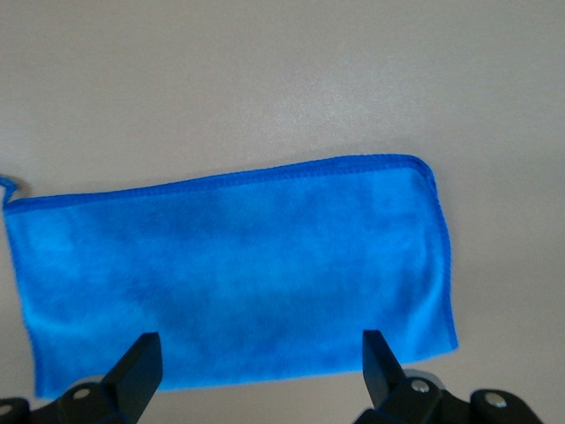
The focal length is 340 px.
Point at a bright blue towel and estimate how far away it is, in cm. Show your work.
Pixel: (259, 271)
Edges: (18, 288), (449, 260)
Size in pixels = √((449 - 18)² + (288 - 260)²) = 432 px
Real size ≈ 30.0 cm
Distance from the camera = focal length × real size / size in pixels = 340 × 30.0 / 432 = 23.6 cm
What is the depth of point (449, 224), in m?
0.237
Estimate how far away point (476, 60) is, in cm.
22.2
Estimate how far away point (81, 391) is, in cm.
10.3
